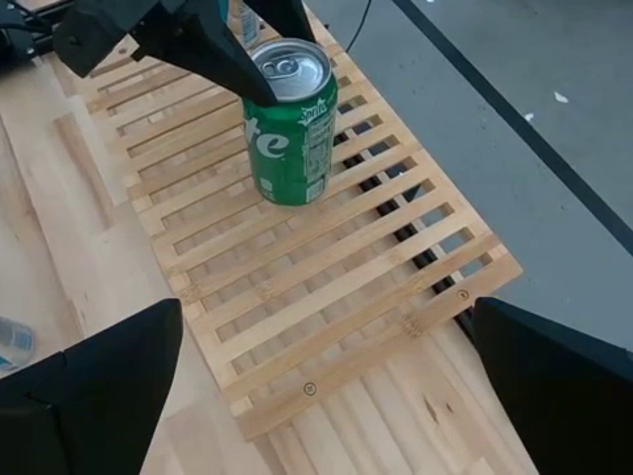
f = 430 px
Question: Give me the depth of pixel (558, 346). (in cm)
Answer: Around 8.0 cm.

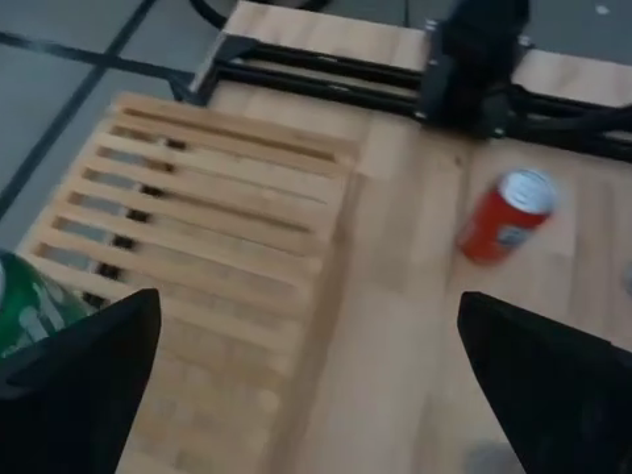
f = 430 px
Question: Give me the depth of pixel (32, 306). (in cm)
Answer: Around 21.5 cm.

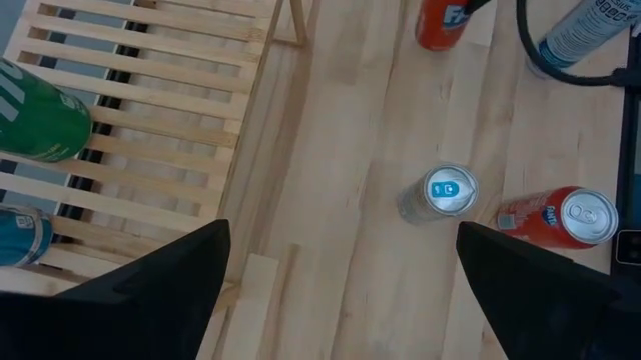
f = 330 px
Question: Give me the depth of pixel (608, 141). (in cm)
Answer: Around 45.4 cm.

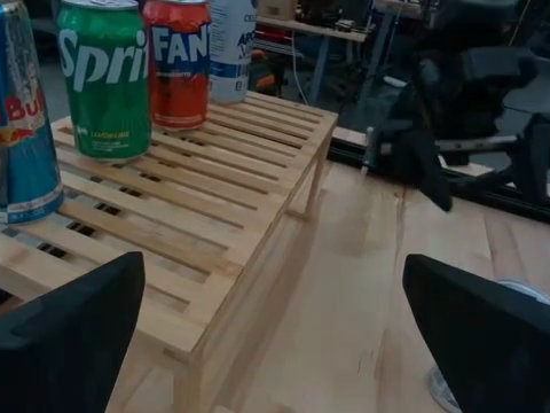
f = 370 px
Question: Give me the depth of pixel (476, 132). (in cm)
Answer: Around 37.5 cm.

